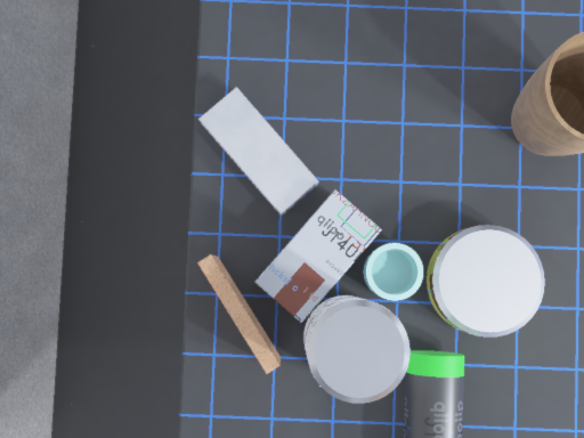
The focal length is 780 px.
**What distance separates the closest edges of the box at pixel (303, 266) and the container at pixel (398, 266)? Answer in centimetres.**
0.7 cm.

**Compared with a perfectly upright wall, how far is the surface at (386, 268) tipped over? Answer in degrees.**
90°.

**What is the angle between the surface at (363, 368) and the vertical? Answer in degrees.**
90°.

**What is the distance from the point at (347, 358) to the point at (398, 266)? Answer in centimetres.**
13.9 cm.

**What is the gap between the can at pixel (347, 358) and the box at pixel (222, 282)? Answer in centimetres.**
2.1 cm.

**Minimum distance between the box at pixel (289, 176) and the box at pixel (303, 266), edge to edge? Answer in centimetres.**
1.4 cm.

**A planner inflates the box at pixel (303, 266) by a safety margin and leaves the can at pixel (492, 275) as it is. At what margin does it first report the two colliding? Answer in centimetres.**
4.8 cm.

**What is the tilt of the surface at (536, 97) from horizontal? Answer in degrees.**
88°.

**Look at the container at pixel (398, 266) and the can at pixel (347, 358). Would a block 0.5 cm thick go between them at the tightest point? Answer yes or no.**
Yes.

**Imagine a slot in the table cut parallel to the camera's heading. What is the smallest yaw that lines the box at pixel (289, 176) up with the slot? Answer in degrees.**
44°.

